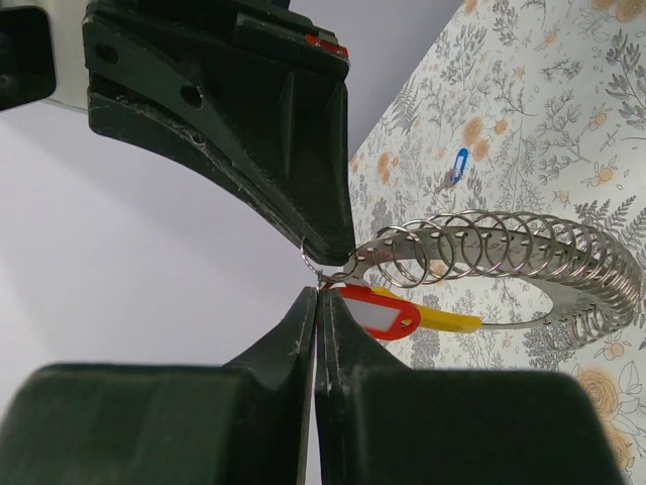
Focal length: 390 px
Question: Determine whether the point at (149, 430) is positioned at a distance of less than 70 mm from the camera. True or false?
Answer: true

Question: Depth to the point at (423, 82), please. Use a full sentence.
Answer: The point at (423, 82) appears at a camera distance of 701 mm.

Question: Which has the larger distance to the camera, the point at (289, 317) or the point at (292, 295)? Use a full sentence.
Answer: Of the point at (289, 317) and the point at (292, 295), the camera is farther from the point at (292, 295).

Question: How much distance separates the camera from the point at (363, 16)? Use a full sentence.
Answer: Looking through the camera, the point at (363, 16) is about 702 mm away.

Question: Need depth of the point at (230, 52) from the camera. Use a full sentence.
Answer: Relative to the camera, the point at (230, 52) sits at a depth of 151 mm.

